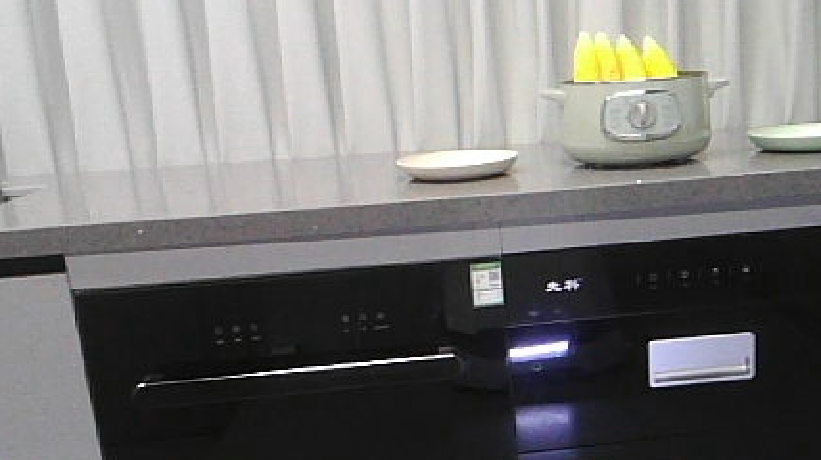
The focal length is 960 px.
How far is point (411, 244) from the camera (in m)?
1.346
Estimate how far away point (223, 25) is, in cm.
184.0
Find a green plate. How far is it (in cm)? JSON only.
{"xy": [806, 138], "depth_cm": 150.2}
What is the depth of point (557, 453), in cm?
146.2
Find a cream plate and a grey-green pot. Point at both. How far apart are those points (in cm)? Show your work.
Cream plate: at (459, 163), depth ≈ 147.4 cm
Grey-green pot: at (632, 117), depth ≈ 143.4 cm
Gap across the image ≈ 26.9 cm
Depth gap = 147.4 − 143.4 = 4.0 cm
Straight-line distance = √(gap across the image² + depth gap²) = √(26.9² + 4.0²) = 27.2 cm
